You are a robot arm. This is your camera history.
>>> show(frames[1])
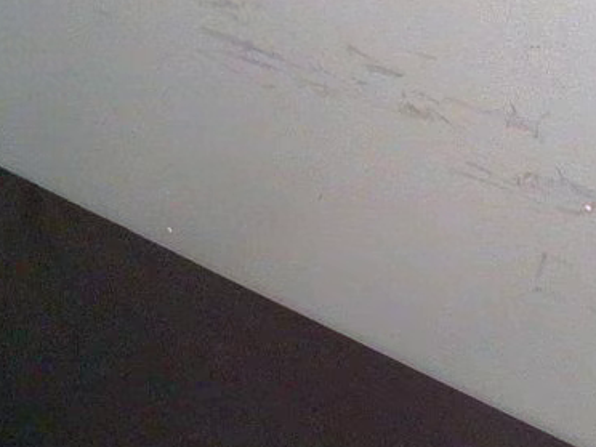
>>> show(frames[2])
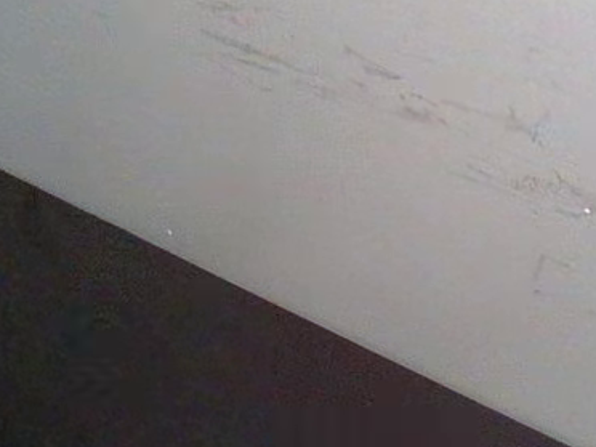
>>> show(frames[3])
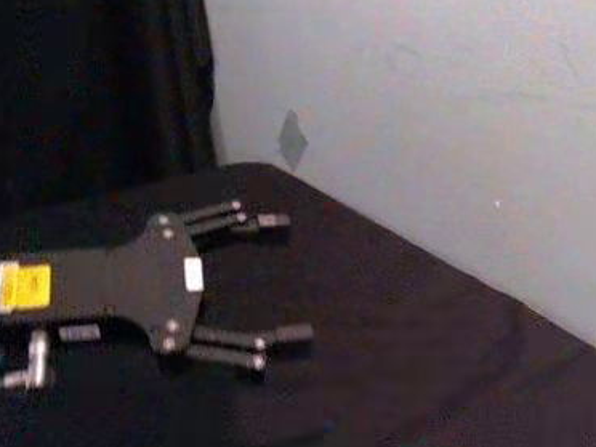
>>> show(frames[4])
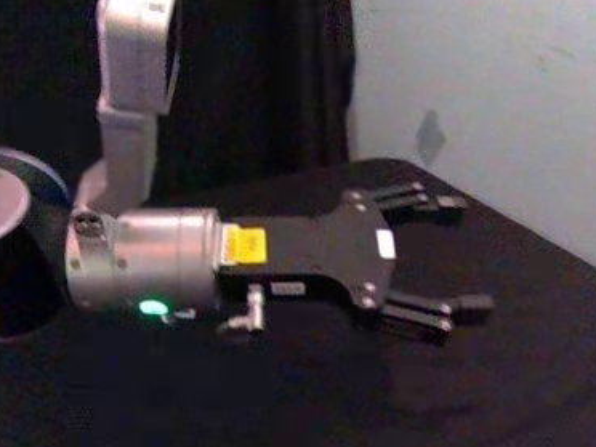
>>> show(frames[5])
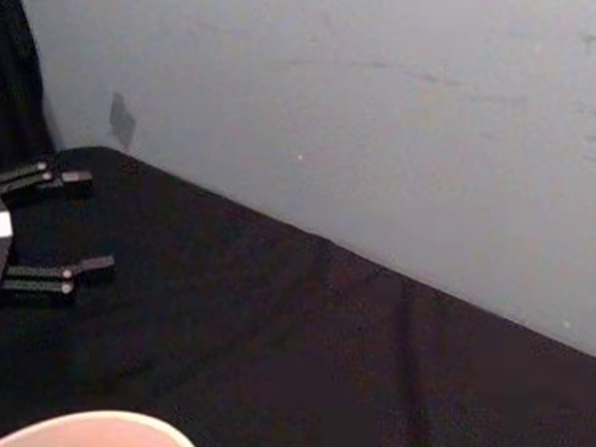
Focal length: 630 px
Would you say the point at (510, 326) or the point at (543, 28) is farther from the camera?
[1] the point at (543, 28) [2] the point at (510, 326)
2
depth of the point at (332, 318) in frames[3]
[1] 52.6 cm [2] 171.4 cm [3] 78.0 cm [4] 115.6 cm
1
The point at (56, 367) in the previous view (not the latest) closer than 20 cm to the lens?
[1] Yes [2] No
2
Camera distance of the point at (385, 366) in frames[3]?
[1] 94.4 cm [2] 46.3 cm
2
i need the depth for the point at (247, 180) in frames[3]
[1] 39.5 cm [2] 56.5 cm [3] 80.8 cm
3
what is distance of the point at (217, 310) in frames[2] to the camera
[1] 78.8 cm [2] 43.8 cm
2
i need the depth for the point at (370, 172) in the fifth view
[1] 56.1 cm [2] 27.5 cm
1
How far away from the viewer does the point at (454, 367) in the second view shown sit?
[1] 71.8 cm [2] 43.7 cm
2
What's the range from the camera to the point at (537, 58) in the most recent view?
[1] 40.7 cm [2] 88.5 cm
1
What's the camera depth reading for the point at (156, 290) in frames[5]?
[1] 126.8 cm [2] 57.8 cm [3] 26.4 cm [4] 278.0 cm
2
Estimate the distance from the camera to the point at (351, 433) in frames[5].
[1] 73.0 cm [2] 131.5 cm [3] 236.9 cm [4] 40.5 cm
4
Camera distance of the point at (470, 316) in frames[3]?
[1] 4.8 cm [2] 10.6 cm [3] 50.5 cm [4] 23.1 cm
3
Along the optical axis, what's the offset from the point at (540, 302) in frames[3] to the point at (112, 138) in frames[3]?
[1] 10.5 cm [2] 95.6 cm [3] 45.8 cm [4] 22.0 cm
3
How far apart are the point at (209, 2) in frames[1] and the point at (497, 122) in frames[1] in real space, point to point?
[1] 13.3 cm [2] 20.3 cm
2
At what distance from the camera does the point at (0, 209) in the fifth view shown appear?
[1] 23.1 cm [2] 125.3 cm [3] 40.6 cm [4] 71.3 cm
3
